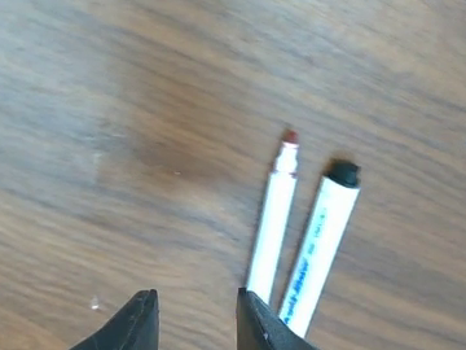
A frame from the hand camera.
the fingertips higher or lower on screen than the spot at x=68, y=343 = higher
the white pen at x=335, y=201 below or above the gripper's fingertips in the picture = above
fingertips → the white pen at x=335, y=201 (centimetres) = 7
